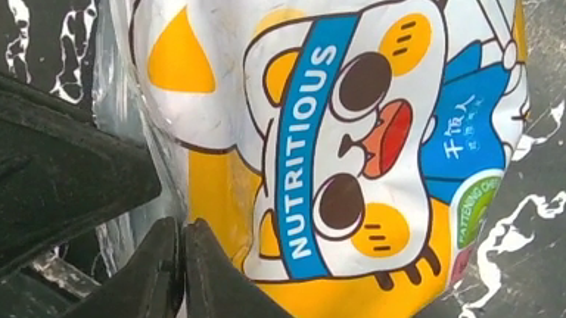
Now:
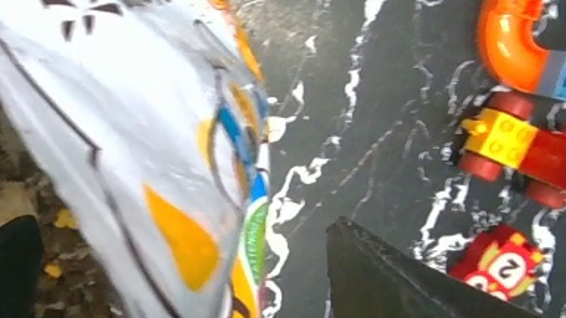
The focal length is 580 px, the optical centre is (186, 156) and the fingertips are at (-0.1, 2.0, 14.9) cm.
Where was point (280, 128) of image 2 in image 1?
[524, 148]
